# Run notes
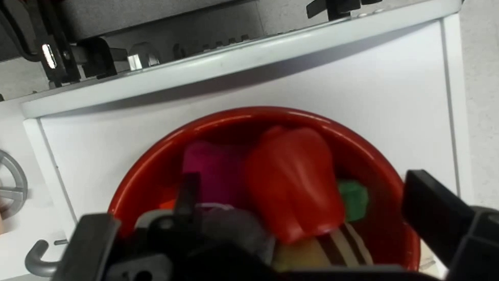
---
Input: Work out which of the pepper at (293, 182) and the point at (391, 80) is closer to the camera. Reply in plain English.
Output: Between the pepper at (293, 182) and the point at (391, 80), the one more in the foreground is the pepper at (293, 182).
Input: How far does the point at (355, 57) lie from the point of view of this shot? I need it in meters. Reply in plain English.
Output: The depth of the point at (355, 57) is 0.216 meters.
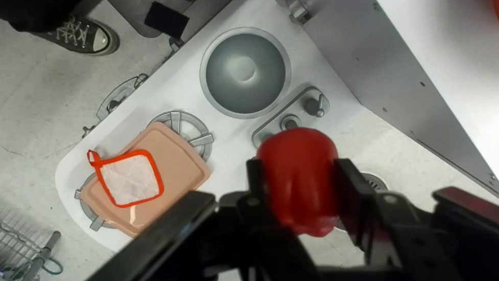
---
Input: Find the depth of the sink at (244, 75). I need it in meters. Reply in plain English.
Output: The sink at (244, 75) is at a depth of 0.687 meters.
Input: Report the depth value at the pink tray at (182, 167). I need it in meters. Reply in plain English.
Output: The pink tray at (182, 167) lies at roughly 0.700 meters from the camera.
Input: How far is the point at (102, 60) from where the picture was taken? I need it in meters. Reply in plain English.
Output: As far as I can tell, the point at (102, 60) is 1.092 meters from the camera.
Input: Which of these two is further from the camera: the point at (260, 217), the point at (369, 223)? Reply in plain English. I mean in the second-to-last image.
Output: As for the point at (260, 217) and the point at (369, 223), the farther away is the point at (369, 223).
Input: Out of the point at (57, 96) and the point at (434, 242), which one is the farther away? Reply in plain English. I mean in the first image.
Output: Of the point at (57, 96) and the point at (434, 242), the one with the larger depth is the point at (57, 96).
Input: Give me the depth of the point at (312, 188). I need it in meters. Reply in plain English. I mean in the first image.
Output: The distance between the lens and the point at (312, 188) is 0.157 meters.
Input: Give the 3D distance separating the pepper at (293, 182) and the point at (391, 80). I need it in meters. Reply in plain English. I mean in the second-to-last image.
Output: The distance from the pepper at (293, 182) to the point at (391, 80) is 0.101 meters.
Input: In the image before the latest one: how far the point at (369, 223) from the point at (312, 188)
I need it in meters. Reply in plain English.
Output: A string stretched from the point at (369, 223) to the point at (312, 188) would measure 0.071 meters.
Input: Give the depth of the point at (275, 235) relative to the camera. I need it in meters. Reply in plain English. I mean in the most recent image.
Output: Measured from the camera, the point at (275, 235) is 0.101 meters away.
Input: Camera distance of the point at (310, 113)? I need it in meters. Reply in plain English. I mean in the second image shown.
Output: Along the camera's viewing axis, the point at (310, 113) is 0.673 meters out.
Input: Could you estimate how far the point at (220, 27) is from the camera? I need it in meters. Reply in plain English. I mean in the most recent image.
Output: As far as I can tell, the point at (220, 27) is 0.643 meters from the camera.
